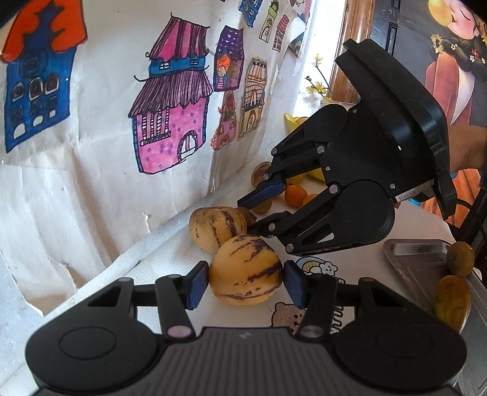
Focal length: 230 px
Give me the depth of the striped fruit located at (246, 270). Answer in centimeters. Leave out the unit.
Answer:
13.1
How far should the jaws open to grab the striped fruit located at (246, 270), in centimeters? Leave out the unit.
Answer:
4.7
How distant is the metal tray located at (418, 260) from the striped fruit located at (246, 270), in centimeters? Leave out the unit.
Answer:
28.4
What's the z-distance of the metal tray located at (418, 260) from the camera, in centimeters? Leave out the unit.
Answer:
25.3
